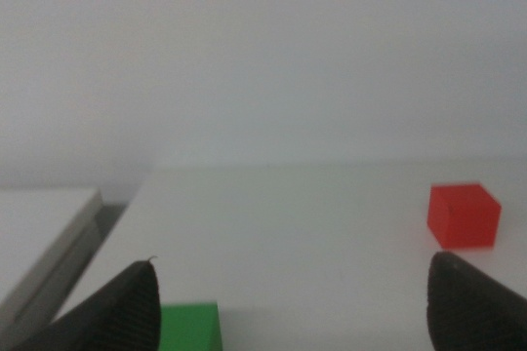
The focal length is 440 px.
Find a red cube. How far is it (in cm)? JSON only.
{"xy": [465, 209], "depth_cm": 42.5}
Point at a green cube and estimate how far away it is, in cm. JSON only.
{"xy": [191, 327], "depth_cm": 29.4}
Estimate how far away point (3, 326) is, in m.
0.388
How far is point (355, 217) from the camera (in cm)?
49.9
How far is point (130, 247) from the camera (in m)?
0.467
